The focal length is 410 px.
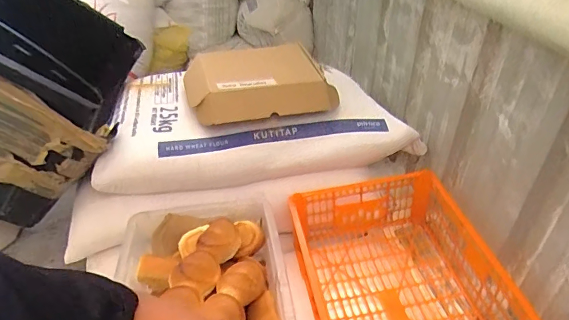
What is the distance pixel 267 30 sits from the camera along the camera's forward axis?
150.5 centimetres

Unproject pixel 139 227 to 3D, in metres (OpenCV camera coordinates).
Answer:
(-0.300, 0.139, 0.848)

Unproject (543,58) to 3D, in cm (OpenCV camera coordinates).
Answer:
(38.0, -15.0, 60.1)

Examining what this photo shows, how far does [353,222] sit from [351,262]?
0.089m

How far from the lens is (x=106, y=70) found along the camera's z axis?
1126 millimetres

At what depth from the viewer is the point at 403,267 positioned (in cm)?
84.7

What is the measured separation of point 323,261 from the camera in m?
0.878

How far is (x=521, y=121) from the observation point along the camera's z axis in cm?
66.7

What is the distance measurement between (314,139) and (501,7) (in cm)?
44.7

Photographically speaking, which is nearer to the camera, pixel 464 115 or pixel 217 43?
pixel 464 115

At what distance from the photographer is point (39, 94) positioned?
2.357 feet

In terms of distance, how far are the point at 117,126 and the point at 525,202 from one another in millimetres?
794

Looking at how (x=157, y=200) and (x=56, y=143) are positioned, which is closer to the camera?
(x=56, y=143)

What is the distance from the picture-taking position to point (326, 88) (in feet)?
3.092

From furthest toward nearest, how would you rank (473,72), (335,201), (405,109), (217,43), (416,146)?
(217,43)
(405,109)
(416,146)
(335,201)
(473,72)

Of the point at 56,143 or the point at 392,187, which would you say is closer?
the point at 56,143

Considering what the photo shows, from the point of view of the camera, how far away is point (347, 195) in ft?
2.853

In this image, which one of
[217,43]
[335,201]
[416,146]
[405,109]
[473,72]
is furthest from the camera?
[217,43]

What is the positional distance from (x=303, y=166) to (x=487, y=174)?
0.368 metres

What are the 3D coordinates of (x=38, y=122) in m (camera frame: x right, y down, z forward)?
(-0.436, -0.067, 0.727)

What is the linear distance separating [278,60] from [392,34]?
0.983 feet

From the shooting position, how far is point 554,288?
66.8 cm

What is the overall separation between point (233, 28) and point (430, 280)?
125.3 cm
